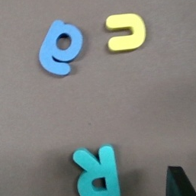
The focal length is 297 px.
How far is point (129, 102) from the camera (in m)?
0.194
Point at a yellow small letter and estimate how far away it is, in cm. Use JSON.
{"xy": [139, 30], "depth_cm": 19.0}
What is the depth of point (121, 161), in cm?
19.0
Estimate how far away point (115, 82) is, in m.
0.195
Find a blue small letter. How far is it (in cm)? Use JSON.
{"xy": [59, 47], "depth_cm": 19.5}
